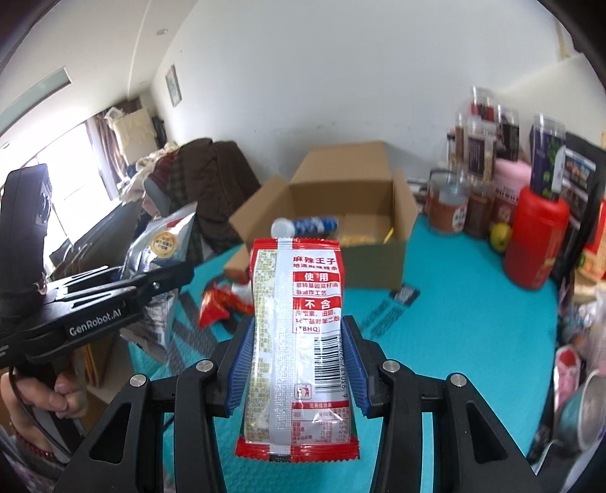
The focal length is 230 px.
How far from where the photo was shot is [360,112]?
1.907ft

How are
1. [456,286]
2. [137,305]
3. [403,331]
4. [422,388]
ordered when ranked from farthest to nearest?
[456,286] > [403,331] > [137,305] > [422,388]

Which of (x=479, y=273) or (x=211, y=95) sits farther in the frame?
(x=211, y=95)

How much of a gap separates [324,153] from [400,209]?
34.8 centimetres

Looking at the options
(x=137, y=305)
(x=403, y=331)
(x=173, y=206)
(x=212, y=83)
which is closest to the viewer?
(x=137, y=305)

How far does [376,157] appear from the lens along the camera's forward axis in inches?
20.39

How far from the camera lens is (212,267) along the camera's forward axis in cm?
43.9

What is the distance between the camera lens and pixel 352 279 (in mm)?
324

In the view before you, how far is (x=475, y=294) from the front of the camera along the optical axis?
272 mm

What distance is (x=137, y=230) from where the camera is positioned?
60.83 inches

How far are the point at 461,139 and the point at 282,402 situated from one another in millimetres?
492

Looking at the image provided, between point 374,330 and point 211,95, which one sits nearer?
point 374,330

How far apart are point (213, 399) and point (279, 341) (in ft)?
0.164

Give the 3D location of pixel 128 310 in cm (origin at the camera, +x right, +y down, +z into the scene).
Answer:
(-9.1, 2.7, 9.8)

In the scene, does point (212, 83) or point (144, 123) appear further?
point (144, 123)

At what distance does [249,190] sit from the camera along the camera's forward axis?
97.3cm

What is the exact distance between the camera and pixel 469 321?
24.1 centimetres

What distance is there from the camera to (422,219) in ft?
1.504

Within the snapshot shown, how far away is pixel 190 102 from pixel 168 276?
185.3 cm

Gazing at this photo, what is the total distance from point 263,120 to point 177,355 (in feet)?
3.254

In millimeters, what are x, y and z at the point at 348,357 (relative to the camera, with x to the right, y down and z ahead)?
(21, 42, 91)

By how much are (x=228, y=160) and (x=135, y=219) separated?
68.3 centimetres

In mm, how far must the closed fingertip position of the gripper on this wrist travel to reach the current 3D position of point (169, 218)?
137

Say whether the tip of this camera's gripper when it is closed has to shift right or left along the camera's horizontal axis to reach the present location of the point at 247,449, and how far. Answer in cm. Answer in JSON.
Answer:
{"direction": "left", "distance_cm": 2.2}

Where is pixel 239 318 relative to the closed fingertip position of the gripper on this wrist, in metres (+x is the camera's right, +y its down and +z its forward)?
(-0.088, 0.051, 0.200)

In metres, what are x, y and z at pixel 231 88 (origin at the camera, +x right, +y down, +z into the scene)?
(-0.348, -0.881, 0.935)

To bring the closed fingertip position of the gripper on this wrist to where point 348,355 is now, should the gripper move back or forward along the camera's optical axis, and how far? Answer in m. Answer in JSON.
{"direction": "back", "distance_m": 0.038}
